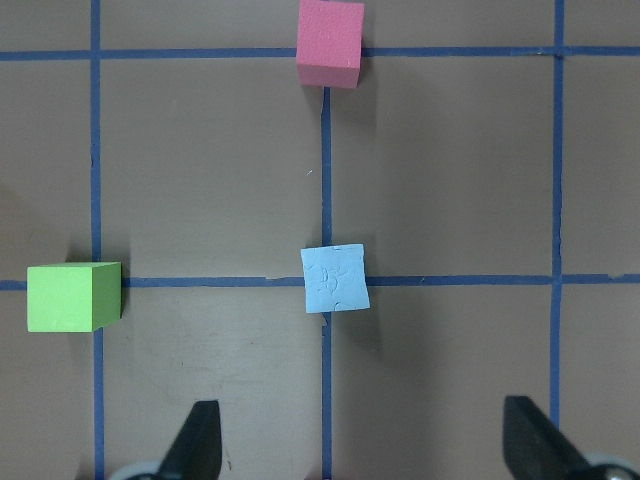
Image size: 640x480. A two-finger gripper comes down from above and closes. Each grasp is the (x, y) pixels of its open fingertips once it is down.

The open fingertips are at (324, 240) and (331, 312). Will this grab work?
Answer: Yes

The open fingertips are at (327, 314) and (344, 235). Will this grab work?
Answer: Yes

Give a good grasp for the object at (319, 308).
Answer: [[294, 279], [373, 272]]

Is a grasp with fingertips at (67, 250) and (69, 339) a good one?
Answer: Yes

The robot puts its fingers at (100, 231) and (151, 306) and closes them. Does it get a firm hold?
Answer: No

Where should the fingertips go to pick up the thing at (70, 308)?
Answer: [[70, 252], [80, 337]]

